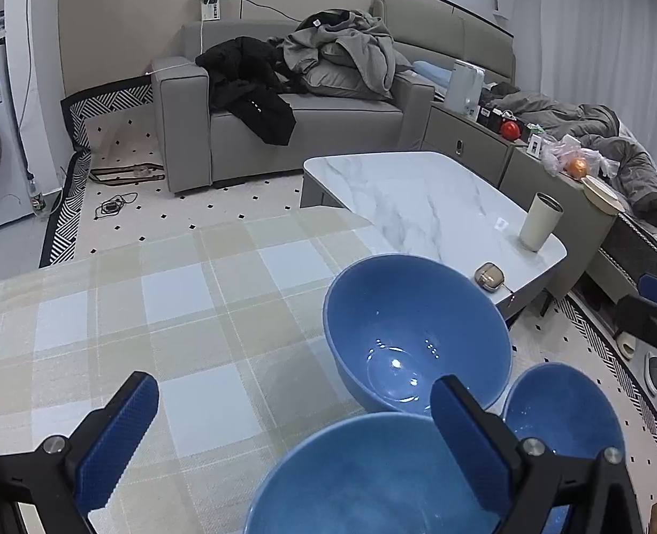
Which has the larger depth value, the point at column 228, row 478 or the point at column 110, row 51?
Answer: point at column 110, row 51
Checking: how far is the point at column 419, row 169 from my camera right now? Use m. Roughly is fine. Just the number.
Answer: 1.2
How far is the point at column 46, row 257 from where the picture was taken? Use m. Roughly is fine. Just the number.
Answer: 1.1
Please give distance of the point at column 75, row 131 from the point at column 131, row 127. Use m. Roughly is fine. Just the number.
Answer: 0.5
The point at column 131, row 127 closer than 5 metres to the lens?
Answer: yes
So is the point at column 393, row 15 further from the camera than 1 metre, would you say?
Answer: yes
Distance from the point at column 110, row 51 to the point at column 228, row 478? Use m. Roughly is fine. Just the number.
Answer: 2.6
